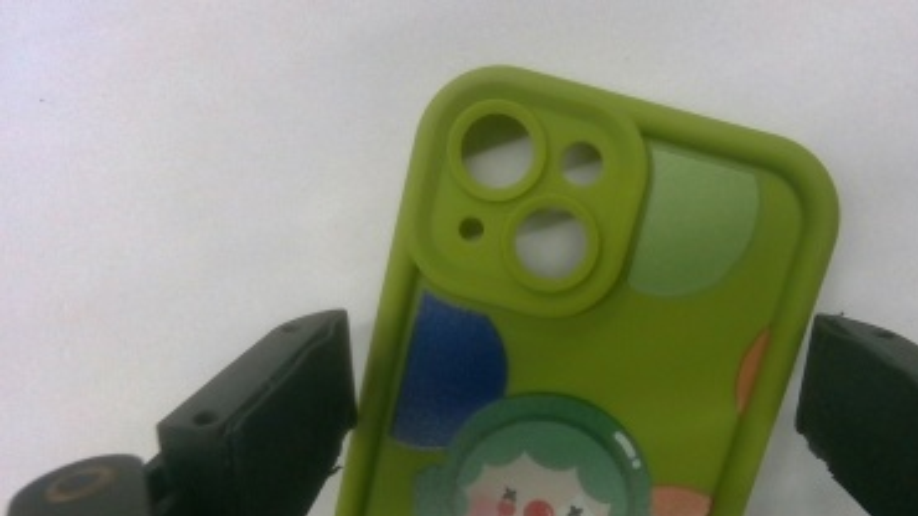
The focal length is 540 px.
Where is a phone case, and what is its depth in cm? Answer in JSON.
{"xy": [616, 234], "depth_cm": 9.6}
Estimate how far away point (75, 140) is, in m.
0.112
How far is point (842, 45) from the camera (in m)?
0.101
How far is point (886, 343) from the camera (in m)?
0.078
